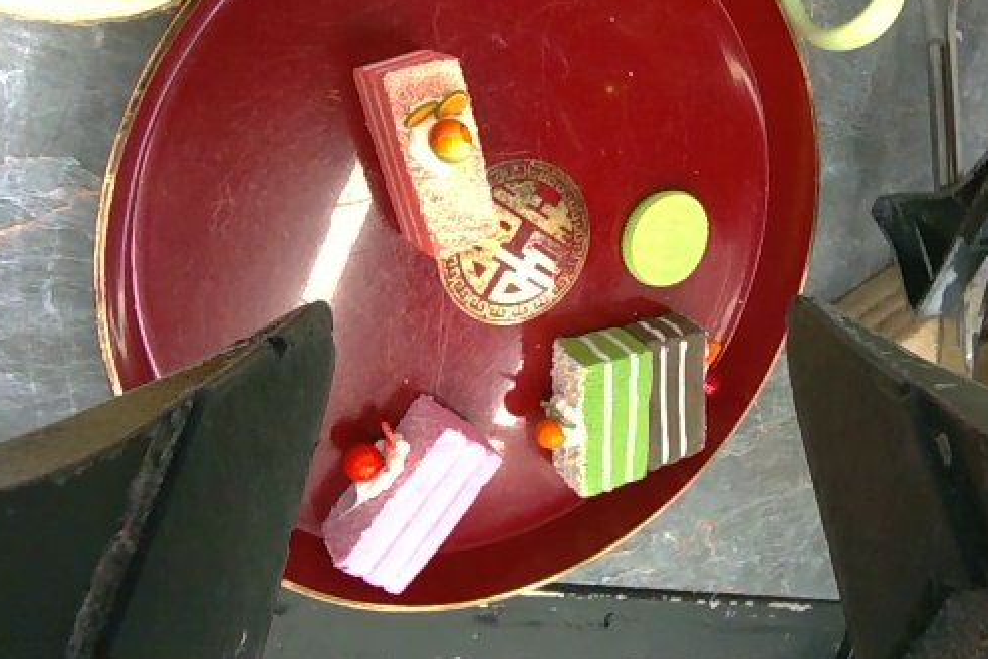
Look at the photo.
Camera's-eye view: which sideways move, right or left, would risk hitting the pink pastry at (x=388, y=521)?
Left
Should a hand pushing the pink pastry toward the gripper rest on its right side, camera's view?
No
